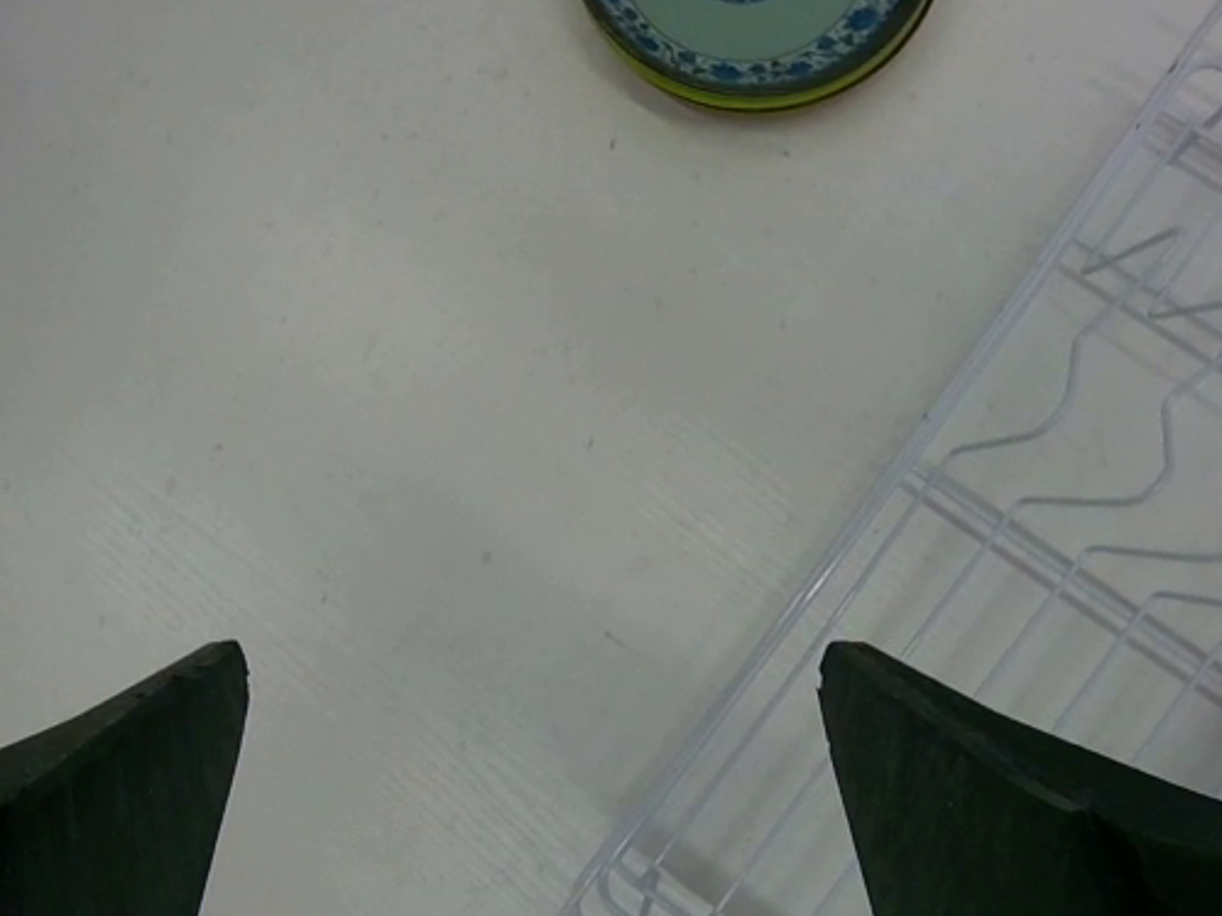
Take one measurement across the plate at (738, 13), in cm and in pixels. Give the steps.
True span ≈ 13.1 cm
Edges: (593, 15), (924, 15)
Span in the image = 924 - 593 = 331 px
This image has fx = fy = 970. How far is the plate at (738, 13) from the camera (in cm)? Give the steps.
Distance = focal length · true span / span in the image = 970 · 13.1 / 331 = 38.4 cm
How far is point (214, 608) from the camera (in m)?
0.414
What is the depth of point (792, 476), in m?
0.392
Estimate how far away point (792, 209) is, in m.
0.401
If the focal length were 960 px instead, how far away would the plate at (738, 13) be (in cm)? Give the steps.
Distance = focal length · true span / span in the image = 960 · 13.1 / 331 = 38.0 cm
